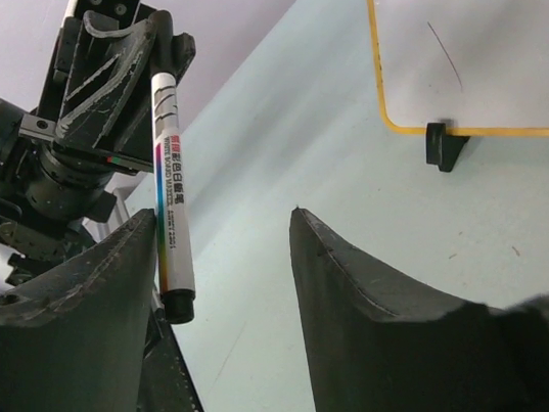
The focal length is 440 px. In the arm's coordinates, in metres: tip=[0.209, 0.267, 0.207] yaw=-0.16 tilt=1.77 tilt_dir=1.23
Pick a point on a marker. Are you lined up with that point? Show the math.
Marker: pixel (172, 232)
Spot straight below the gripper: below the image
Error right in the image ≈ -0.008 m
Error up in the image ≈ -0.011 m (as if seen from straight overhead; perspective puts the point's pixel above the landing spot)
Image right, in the arm's axes = (cos(yaw), sin(yaw)) = (cos(-0.16), sin(-0.16)) = (0.987, -0.159)
Image up, in the arm's axes = (-sin(yaw), cos(yaw)) = (0.159, 0.987)
Move = error right × image right + error up × image up = -0.008 × (0.987, -0.159) + (-0.011) × (0.159, 0.987) = (-0.010, -0.010) m
Target = tip + move = (0.209, 0.267) + (-0.010, -0.010) = (0.199, 0.257) m
Distance to move = √((-0.010)² + (-0.010)²) = 0.014 m
Lined up (within 0.02 m)? 0.014 < 0.02, so yes
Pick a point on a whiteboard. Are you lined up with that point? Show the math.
Whiteboard: pixel (512, 2)
Spot straight below the gripper: below the image
Error right in the image ≈ 0.150 m
Error up in the image ≈ 0.167 m
Image right, in the arm's axes = (cos(yaw), sin(yaw)) = (cos(-0.16), sin(-0.16)) = (0.987, -0.159)
Image up, in the arm's axes = (-sin(yaw), cos(yaw)) = (0.159, 0.987)
Move = error right × image right + error up × image up = 0.150 × (0.987, -0.159) + 0.167 × (0.159, 0.987) = (0.175, 0.141) m
Target = tip + move = (0.209, 0.267) + (0.175, 0.141) = (0.384, 0.408) m
Distance to move = √(0.175² + 0.141²) = 0.225 m
Lined up (within 0.02 m)? 0.225 ≥ 0.02, so no
